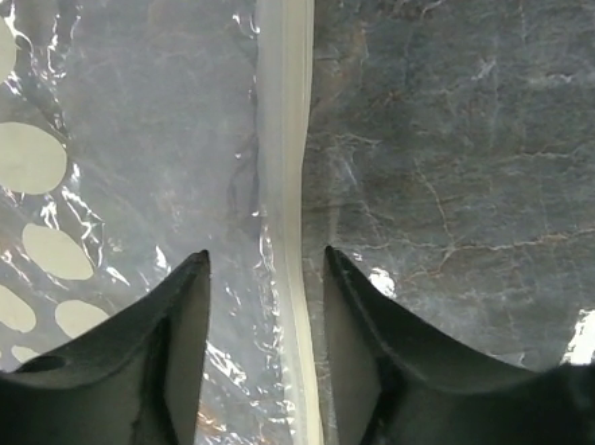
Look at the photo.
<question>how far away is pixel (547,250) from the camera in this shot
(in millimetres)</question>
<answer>The camera is 139 mm from pixel (547,250).</answer>
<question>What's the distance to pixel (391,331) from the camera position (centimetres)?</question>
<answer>Roughly 9.5 cm.</answer>
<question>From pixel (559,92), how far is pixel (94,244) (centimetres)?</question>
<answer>15.8 cm or so.</answer>
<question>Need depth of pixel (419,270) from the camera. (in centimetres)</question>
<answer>Close to 15.5 cm.</answer>
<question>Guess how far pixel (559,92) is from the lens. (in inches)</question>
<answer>Around 4.5 in.</answer>
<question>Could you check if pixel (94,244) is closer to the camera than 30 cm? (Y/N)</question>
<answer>Y</answer>
